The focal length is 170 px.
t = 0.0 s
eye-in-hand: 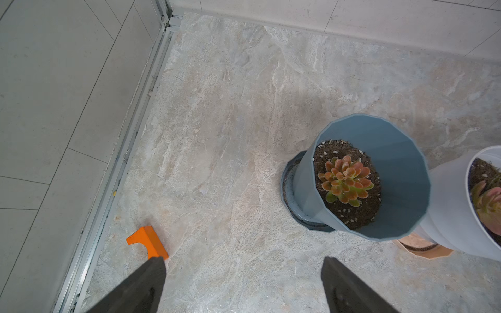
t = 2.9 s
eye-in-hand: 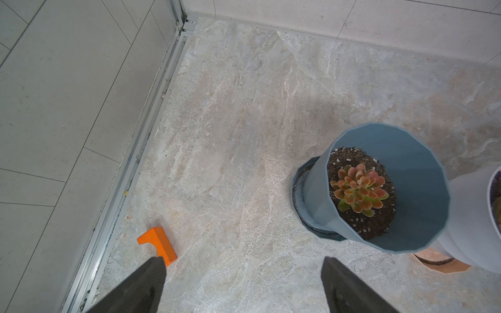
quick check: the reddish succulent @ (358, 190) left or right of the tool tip Right.
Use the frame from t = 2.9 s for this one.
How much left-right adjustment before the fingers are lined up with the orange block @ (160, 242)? 127mm to the left.
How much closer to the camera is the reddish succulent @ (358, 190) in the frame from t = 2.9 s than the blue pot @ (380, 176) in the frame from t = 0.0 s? 34mm.
